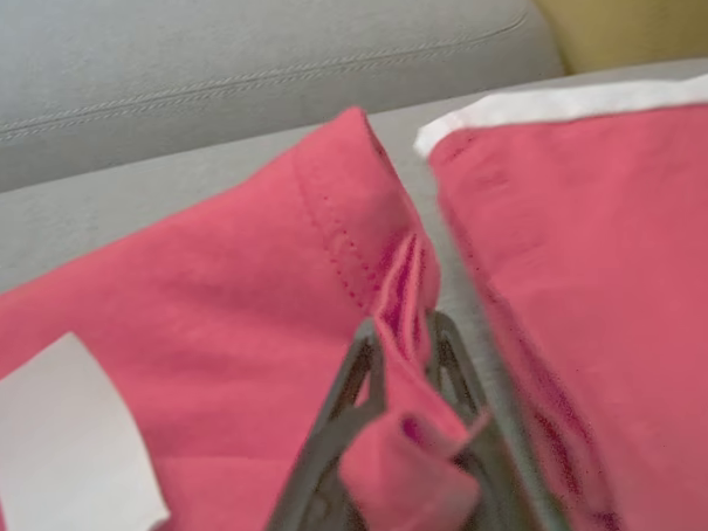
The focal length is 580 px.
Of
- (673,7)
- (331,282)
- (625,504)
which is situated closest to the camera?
(625,504)

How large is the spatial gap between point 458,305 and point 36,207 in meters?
0.204

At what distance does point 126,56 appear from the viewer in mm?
447

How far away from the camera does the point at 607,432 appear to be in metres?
0.107

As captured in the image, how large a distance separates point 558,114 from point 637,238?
0.052 m

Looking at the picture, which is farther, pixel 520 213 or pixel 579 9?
pixel 579 9

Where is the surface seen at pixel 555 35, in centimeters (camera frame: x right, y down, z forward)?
(17.6, -20.2, 49.8)

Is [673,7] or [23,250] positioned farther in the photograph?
[673,7]

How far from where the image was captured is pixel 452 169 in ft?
0.544

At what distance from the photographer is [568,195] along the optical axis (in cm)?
15.4

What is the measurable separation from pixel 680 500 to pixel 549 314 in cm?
4.6

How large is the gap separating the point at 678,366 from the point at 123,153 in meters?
0.411

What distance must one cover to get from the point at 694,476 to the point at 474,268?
0.073m

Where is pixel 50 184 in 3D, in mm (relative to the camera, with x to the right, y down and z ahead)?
(-147, -39, 292)

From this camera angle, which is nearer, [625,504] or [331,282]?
[625,504]

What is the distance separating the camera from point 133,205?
257 mm

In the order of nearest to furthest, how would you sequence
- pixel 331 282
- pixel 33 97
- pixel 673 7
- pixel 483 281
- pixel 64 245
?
pixel 331 282 < pixel 483 281 < pixel 64 245 < pixel 673 7 < pixel 33 97

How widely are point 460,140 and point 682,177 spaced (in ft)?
0.205

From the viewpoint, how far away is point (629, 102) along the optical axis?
0.174 metres

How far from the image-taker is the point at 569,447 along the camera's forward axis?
0.376 ft

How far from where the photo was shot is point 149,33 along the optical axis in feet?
1.505

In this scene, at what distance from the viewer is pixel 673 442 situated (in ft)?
0.342

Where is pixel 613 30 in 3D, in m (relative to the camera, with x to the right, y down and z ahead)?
(0.202, -0.182, 0.437)
